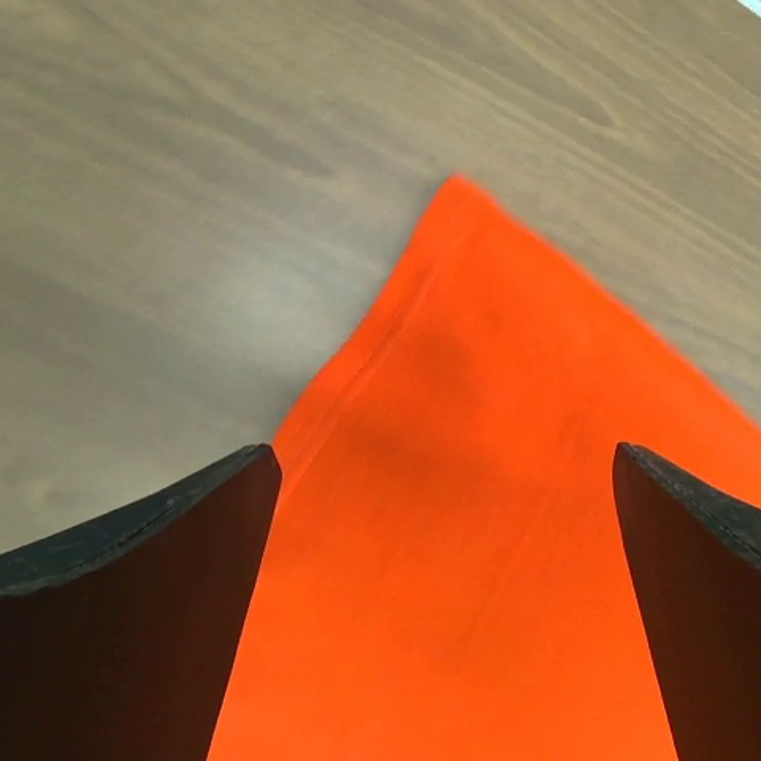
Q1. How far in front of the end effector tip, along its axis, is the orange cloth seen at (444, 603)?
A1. about 0.012 metres

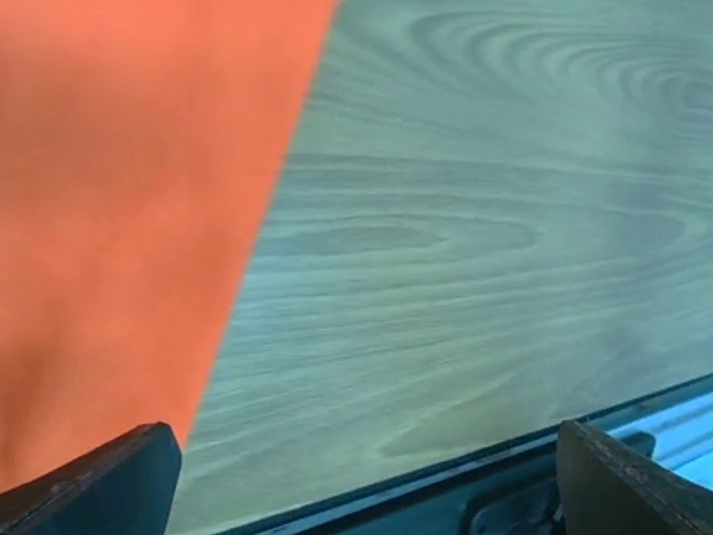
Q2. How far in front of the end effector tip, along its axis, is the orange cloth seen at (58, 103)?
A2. about 0.085 metres

